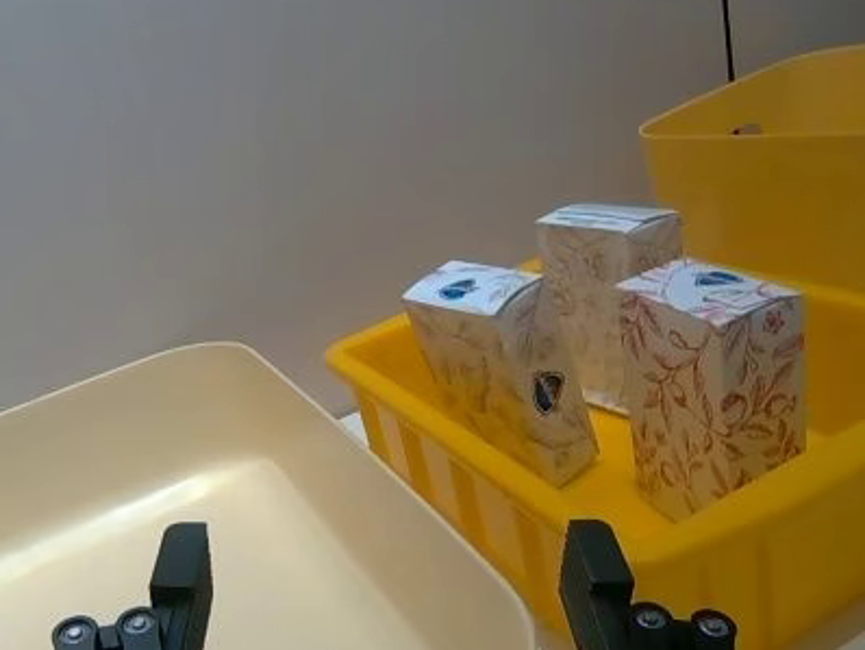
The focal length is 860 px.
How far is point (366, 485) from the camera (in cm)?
32.3
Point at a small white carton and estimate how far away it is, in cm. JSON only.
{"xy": [483, 318], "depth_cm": 34.8}
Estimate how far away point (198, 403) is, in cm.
47.8
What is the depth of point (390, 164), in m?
0.496
